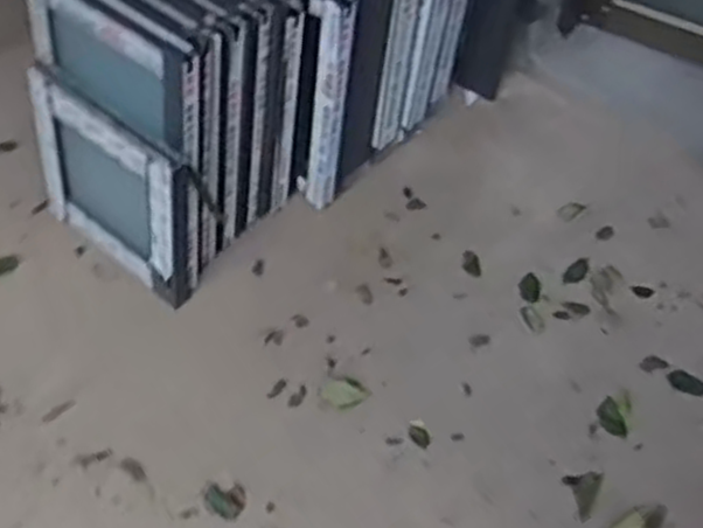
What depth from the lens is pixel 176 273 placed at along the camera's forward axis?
1674 mm

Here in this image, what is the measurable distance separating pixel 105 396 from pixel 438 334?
61.5 centimetres

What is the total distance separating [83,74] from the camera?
1493mm

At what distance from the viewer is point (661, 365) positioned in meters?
1.681

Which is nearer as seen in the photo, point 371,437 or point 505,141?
point 371,437

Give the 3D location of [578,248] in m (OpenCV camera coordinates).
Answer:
(0.450, -0.035, 1.829)

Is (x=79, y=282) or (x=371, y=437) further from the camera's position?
(x=79, y=282)

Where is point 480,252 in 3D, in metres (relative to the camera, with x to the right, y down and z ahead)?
(0.254, -0.025, 1.816)

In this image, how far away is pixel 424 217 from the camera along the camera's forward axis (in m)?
1.862

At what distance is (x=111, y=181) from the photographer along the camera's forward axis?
5.243 feet

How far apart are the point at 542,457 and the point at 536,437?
35 millimetres

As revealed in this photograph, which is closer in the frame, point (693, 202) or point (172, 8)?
point (172, 8)

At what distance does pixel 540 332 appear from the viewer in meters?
1.730

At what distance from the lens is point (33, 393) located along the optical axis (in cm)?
167.1

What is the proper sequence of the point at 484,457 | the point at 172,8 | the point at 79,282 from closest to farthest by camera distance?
the point at 172,8 → the point at 484,457 → the point at 79,282

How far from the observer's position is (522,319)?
173.6cm

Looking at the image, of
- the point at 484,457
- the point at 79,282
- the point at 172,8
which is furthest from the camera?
the point at 79,282

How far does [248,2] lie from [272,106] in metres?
0.226

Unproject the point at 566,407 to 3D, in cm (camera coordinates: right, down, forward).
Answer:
(38.1, 25.0, 166.2)

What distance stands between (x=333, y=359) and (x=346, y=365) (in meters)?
0.026

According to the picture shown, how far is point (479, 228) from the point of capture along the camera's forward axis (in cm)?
184.0

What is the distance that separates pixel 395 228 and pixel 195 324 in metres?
0.440

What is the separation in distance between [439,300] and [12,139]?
3.149 ft
